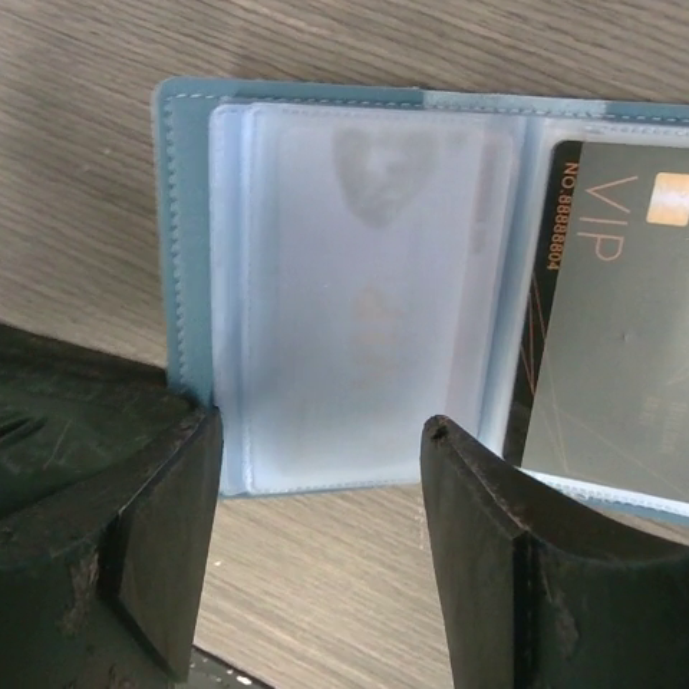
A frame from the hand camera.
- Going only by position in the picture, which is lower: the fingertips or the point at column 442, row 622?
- In the picture, the point at column 442, row 622 appears lower than the fingertips.
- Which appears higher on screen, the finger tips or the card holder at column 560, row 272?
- The card holder at column 560, row 272 is higher in the picture.
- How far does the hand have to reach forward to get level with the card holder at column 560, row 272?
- Roughly 1 in.
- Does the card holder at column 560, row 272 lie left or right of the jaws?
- Right, no doubt.
